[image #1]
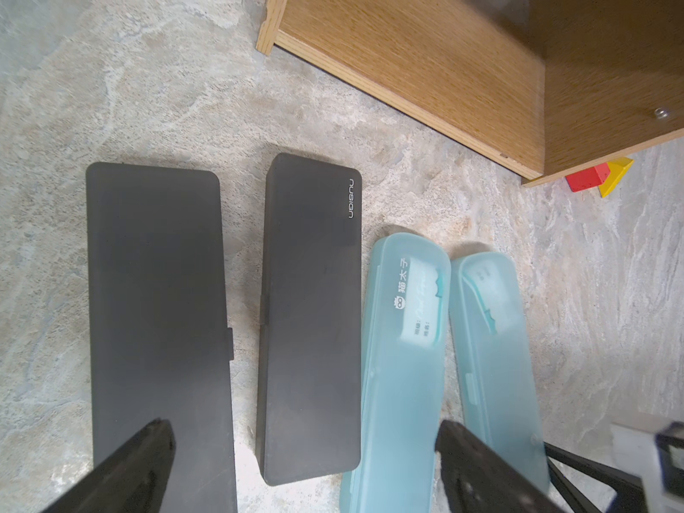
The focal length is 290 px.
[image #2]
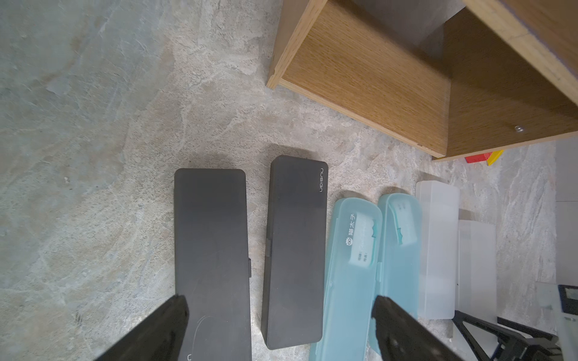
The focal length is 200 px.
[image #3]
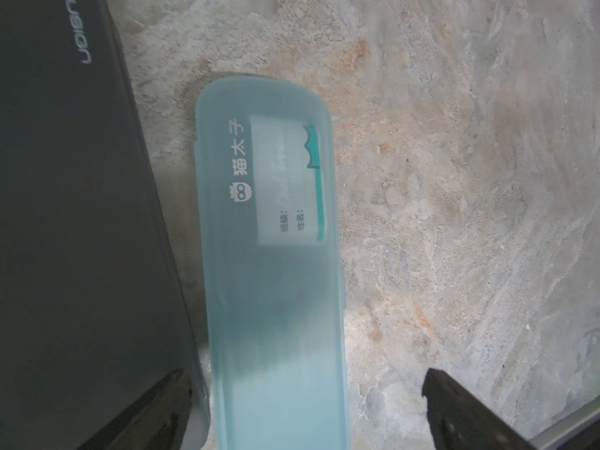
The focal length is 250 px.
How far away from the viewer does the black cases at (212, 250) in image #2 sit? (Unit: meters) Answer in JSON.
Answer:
{"result_m": 0.195}
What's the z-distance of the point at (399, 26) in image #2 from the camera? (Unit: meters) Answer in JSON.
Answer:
{"result_m": 0.337}
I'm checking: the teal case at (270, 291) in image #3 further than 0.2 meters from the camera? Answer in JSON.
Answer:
{"result": false}
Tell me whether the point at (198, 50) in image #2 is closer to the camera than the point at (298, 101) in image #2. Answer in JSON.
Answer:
{"result": true}
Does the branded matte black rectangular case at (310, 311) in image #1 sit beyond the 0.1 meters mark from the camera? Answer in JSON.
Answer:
{"result": true}
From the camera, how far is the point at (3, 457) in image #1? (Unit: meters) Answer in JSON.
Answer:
{"result_m": 0.119}
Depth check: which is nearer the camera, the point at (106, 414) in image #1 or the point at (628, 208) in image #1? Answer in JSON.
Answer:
{"result": "point at (106, 414) in image #1"}
